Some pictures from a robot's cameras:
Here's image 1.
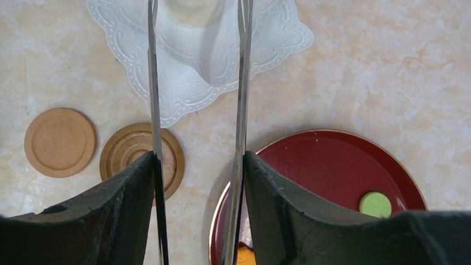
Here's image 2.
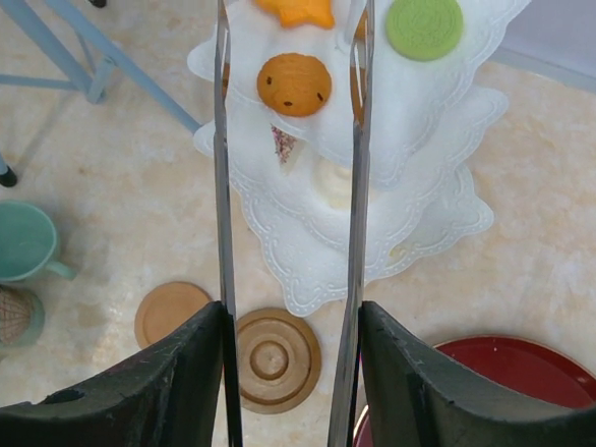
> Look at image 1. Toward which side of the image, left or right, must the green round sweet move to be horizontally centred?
left
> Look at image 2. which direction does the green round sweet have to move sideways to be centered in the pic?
left
